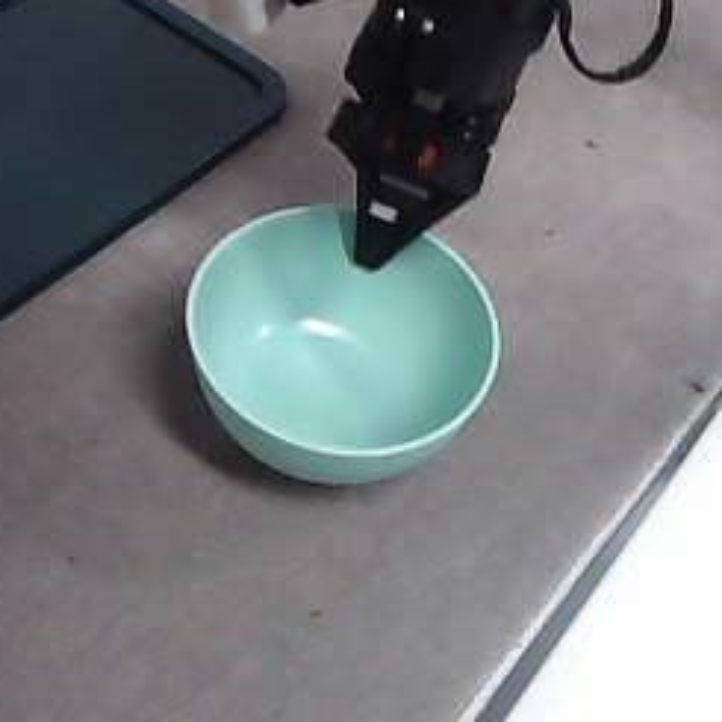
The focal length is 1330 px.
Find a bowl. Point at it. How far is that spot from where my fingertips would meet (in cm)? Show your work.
Where the fingertips would meet: at (437, 572), depth ≈ 12.3 cm
Bowl: at (340, 369), depth ≈ 56.6 cm
Ahead = object depth − fingertip depth = 56.6 − 12.3 = 44.3 cm
Right of the fingertips ≈ -3.7 cm
Down from the fingertips ≈ 2.1 cm
Distance = √(ahead² + right² + down²) = √(44.3² + (-3.7)² + 2.1²) = 44.5 cm
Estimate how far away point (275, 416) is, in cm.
54.5
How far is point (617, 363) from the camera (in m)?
0.608
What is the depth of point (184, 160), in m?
0.647
